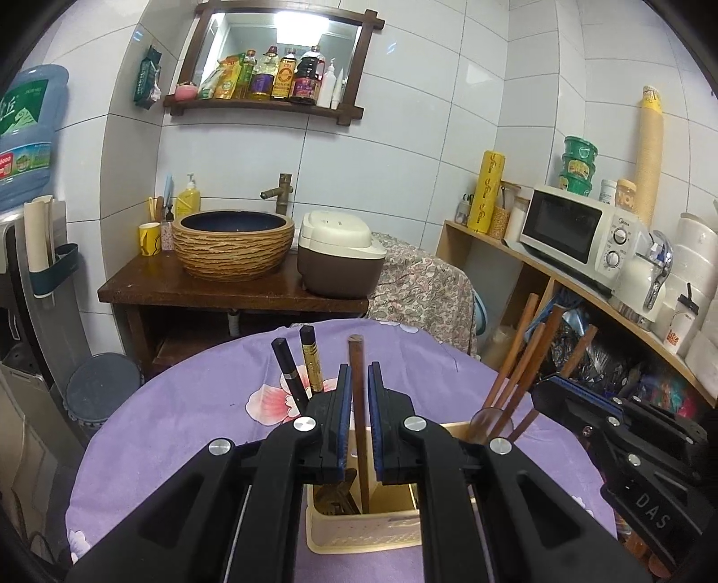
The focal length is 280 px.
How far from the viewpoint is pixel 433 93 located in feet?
2.988

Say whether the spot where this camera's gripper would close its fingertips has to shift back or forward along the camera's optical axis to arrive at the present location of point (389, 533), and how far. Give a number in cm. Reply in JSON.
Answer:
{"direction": "forward", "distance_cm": 2.4}

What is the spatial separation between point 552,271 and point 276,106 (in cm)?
105.7

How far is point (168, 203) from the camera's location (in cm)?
80.8

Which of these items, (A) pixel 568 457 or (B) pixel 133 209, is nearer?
(A) pixel 568 457

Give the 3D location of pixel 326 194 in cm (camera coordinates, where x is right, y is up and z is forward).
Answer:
(-13.2, 42.1, 102.4)

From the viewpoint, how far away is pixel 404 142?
99.9cm

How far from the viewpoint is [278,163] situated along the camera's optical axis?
0.912 m

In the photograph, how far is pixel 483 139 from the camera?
1064 mm

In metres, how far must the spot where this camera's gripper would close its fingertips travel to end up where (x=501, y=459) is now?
0.083

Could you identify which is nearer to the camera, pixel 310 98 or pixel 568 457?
pixel 568 457

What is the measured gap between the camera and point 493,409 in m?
0.182

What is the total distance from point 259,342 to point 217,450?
40.9 cm

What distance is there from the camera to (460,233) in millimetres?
1246

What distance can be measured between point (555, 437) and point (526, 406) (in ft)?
0.299

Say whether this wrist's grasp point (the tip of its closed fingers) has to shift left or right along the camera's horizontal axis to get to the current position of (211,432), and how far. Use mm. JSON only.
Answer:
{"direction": "left", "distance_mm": 188}

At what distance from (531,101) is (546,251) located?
74.0cm

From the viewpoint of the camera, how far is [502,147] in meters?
1.036

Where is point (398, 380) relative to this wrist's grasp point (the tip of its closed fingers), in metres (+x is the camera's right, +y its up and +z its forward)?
(0.066, -0.099, 0.320)

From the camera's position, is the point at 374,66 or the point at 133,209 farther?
the point at 374,66

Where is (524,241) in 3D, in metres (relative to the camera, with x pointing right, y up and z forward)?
(0.619, 0.222, 0.883)

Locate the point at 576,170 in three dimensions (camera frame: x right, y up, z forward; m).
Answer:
(0.772, 0.464, 0.665)

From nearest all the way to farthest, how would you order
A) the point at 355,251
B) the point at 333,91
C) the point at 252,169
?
the point at 355,251 → the point at 333,91 → the point at 252,169

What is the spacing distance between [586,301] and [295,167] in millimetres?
1103

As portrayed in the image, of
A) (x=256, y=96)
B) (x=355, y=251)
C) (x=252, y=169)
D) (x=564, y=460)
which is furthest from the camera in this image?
(x=252, y=169)

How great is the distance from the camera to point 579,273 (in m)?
0.666

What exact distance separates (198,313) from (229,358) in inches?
26.92
